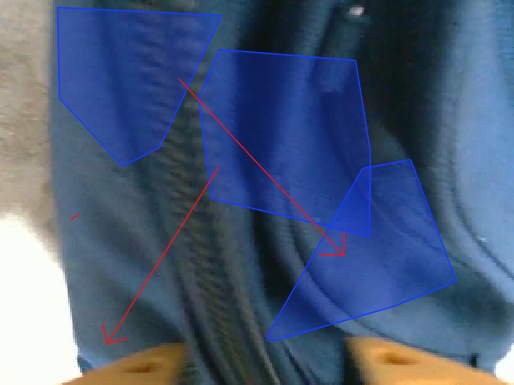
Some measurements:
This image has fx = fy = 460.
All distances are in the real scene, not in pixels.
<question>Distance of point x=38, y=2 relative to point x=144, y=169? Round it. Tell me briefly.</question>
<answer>Best guess: 0.04 m.</answer>
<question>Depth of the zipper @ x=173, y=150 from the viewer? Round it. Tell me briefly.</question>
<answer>The camera is 0.07 m from the zipper @ x=173, y=150.</answer>
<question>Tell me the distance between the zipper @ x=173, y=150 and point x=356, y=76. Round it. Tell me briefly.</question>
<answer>It's about 0.04 m.</answer>
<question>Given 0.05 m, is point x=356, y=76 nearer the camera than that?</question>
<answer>no</answer>
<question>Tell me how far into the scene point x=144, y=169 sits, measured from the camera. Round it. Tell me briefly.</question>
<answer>Its depth is about 0.07 m.</answer>
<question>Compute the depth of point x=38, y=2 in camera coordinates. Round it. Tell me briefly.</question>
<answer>Estimated at 0.08 m.</answer>
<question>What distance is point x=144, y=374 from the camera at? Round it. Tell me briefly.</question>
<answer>Maybe 0.08 m.</answer>
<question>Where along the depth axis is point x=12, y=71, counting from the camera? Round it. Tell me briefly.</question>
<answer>It's 0.09 m away.</answer>
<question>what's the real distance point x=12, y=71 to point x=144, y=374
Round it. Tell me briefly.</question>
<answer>Looks like 0.06 m.</answer>
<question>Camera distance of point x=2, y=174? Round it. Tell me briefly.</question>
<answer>It's about 0.09 m away.</answer>
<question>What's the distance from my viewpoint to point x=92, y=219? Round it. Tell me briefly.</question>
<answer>Around 0.09 m.</answer>
